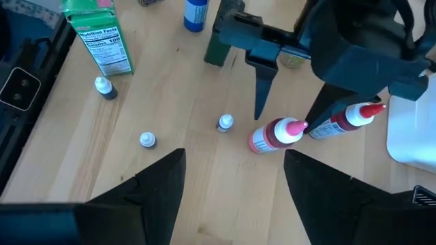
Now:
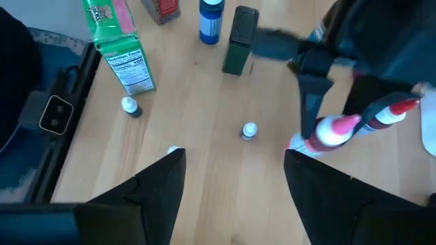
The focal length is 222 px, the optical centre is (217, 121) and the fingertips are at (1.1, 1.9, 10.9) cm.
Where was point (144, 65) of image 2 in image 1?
[121, 45]
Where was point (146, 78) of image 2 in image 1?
[123, 59]
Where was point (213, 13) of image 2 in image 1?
[199, 0]
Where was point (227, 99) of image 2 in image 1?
[207, 89]
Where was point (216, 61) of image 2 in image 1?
[199, 50]
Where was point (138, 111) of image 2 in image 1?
[113, 93]
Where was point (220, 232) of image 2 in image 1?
[187, 221]
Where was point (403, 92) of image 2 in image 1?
[364, 95]
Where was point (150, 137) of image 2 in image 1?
[123, 121]
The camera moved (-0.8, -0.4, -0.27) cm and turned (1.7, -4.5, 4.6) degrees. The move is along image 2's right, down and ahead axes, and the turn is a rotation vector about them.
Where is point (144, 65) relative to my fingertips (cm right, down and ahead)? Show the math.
In image 1: (121, 45)
Lens distortion: small
With the camera's turn undone = (121, 45) rotated by (-1.7, 4.5, -4.6) degrees = (137, 61)
Disparity in x = 137 - 144 = -7 px, too small to triangulate
Estimated depth ≈ 26.2 cm
Right of the camera = (x - centre x) * depth / focal length = (144 - 217) * 26.2 / 222 = -8.6 cm
Down from the camera = (y - centre y) * depth / focal length = (65 - 121) * 26.2 / 222 = -6.6 cm
Offset = (right, down, depth) - fingertips = (-8.6, -6.6, 26.2) - (1.1, 1.9, 10.9) = (-9.7, -8.5, 15.3) cm
Between the fingers? no
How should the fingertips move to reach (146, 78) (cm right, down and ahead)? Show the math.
In image 1: (123, 59)
Lens distortion: small
With the camera's turn undone = (123, 59) rotated by (-1.7, 4.5, -4.6) degrees = (139, 75)
Disparity in x = 139 - 146 = -7 px, too small to triangulate
Estimated depth ≈ 29.1 cm
Right of the camera = (x - centre x) * depth / focal length = (146 - 217) * 29.1 / 222 = -9.3 cm
Down from the camera = (y - centre y) * depth / focal length = (78 - 121) * 29.1 / 222 = -5.6 cm
Offset = (right, down, depth) - fingertips = (-9.3, -5.6, 29.1) - (1.1, 1.9, 10.9) = (-10.4, -7.5, 18.2) cm
Between the fingers? no
